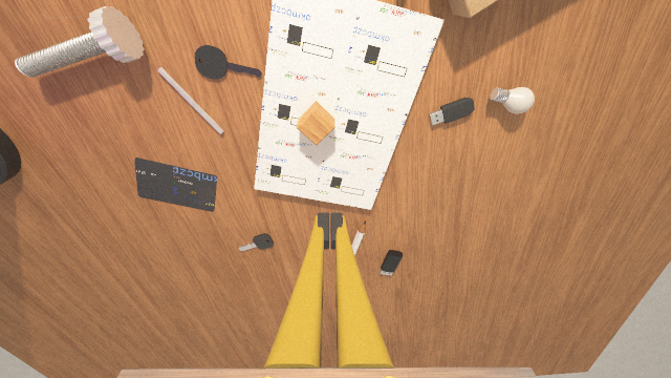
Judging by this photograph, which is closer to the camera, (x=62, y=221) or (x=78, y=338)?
(x=62, y=221)

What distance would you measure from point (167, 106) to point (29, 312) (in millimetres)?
461

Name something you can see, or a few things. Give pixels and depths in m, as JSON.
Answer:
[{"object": "book", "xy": [350, 82], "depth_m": 0.263}, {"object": "key", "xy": [218, 63], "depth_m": 0.259}, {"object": "bulb", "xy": [514, 99], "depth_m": 0.265}, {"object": "plug", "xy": [453, 111], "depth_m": 0.283}, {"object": "pencil", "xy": [359, 237], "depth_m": 0.373}, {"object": "block", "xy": [316, 123], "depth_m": 0.258}]

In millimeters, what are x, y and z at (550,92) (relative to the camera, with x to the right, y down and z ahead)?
(208, -93, 282)

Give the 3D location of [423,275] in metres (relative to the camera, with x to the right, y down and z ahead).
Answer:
(0.129, 0.127, 0.431)

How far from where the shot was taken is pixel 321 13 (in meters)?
0.232

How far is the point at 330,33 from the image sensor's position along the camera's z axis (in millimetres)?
240

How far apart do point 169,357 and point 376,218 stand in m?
0.495

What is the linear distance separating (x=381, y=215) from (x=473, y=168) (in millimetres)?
119

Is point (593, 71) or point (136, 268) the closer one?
point (593, 71)

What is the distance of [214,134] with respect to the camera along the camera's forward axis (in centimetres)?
30.0

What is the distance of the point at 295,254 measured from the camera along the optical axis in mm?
401

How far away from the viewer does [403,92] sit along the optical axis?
26.9cm

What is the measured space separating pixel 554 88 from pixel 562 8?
0.068 metres

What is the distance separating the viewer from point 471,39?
0.835 ft

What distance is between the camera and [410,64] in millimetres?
255

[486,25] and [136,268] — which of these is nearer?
[486,25]

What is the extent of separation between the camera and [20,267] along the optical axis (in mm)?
406
